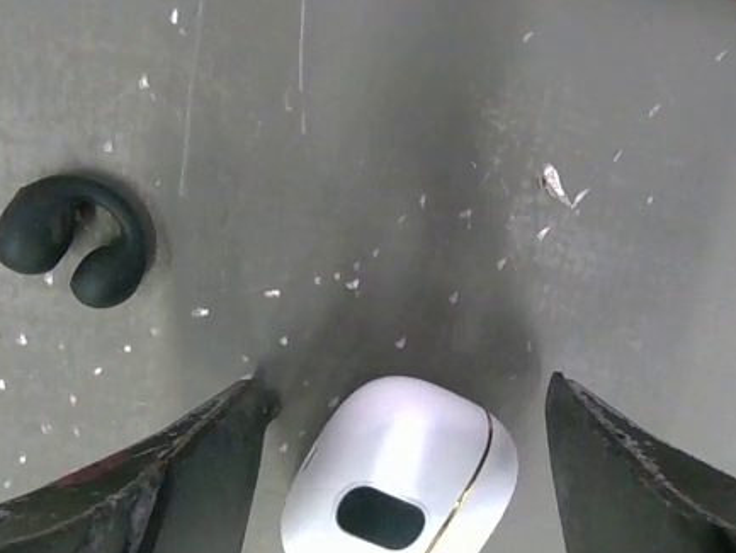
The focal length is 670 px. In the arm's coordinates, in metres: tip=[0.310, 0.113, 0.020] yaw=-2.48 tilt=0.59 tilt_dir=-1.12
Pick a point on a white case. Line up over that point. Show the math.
White case: pixel (400, 489)
Where the gripper would land: (404, 393)
Error right in the picture ≈ -0.003 m
Error up in the picture ≈ -0.015 m
Picture right, in the arm's axes = (cos(yaw), sin(yaw)) = (cos(-2.48), sin(-2.48)) = (-0.789, -0.614)
Picture up, in the arm's axes = (-sin(yaw), cos(yaw)) = (0.614, -0.789)
Move = error right × picture right + error up × picture up = -0.003 × (-0.789, -0.614) + (-0.015) × (0.614, -0.789) = (-0.007, 0.014) m
Target = tip + move = (0.310, 0.113) + (-0.007, 0.014) = (0.303, 0.127) m
Length of the move = √((-0.007)² + 0.014²) = 0.016 m
Lined up already (within 0.02 m)? 0.016 < 0.02, so yes
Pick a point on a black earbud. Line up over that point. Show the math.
Black earbud: pixel (34, 228)
Where the gripper would land: (404, 393)
Error right in the picture ≈ -0.068 m
Error up in the picture ≈ 0.041 m
Picture right, in the arm's axes = (cos(yaw), sin(yaw)) = (cos(-2.48), sin(-2.48)) = (-0.789, -0.614)
Picture up, in the arm's axes = (-sin(yaw), cos(yaw)) = (0.614, -0.789)
Move = error right × picture right + error up × picture up = -0.068 × (-0.789, -0.614) + 0.041 × (0.614, -0.789) = (0.079, 0.009) m
Target = tip + move = (0.310, 0.113) + (0.079, 0.009) = (0.389, 0.122) m
Length of the move = √(0.079² + 0.009²) = 0.080 m
Lined up already (within 0.02 m)? 0.080 ≥ 0.02, so no
